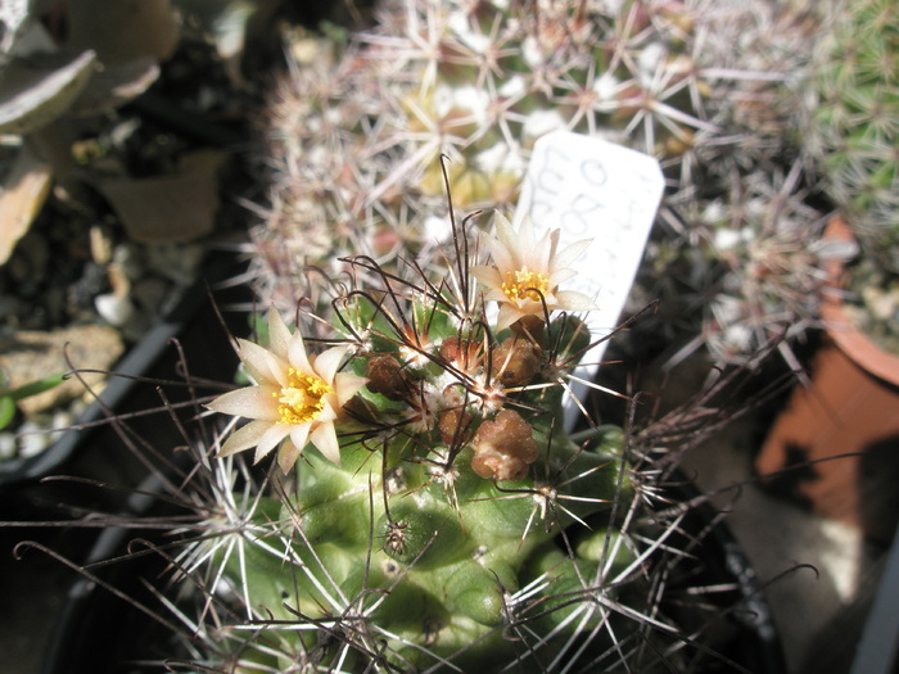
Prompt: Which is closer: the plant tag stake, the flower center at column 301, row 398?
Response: the flower center

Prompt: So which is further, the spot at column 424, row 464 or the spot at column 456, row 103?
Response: the spot at column 456, row 103

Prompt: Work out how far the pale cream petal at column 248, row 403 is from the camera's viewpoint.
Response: about 12.8 centimeters

